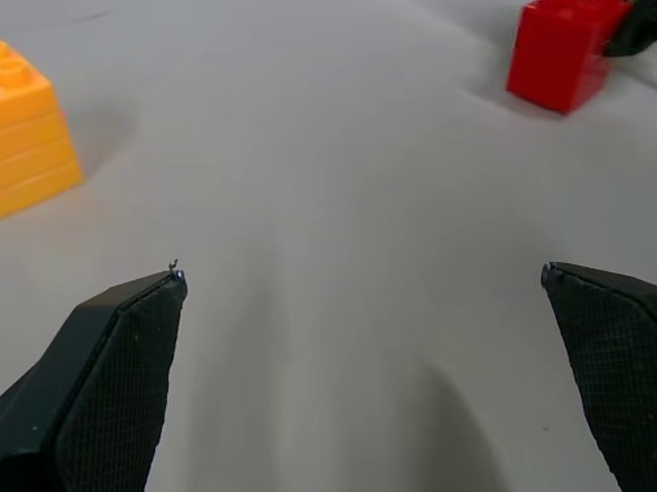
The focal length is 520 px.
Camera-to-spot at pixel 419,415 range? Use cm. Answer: 12
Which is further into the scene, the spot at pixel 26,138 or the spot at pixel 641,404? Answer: spot at pixel 26,138
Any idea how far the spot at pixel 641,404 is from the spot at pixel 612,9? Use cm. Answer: 19
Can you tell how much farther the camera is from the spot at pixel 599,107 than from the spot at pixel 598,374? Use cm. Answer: 15
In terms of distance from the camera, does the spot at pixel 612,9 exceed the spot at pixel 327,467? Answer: Yep
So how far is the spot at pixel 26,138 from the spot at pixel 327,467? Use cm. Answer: 13
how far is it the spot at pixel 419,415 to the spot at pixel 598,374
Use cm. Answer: 5
